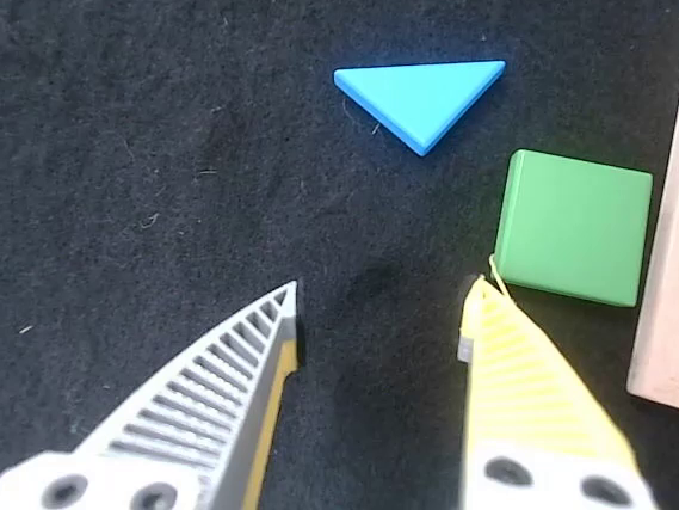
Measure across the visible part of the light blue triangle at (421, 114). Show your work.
True size: about 2.6 cm
Edges: (419, 65), (424, 155)
Size in the image = sqrt((424 - 419)^2 + (155 - 65)^2) = 90 px
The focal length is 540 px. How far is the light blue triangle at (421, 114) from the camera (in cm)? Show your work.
Distance from the camera = focal length * true size / size in the image = 540 * 2.6 / 90 = 15.6 cm
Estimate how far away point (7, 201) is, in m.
0.163
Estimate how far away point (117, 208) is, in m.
0.160
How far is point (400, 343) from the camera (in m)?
0.148
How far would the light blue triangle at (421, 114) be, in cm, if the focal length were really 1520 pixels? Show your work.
Distance from the camera = focal length * true size / size in the image = 1520 * 2.6 / 90 = 43.9 cm
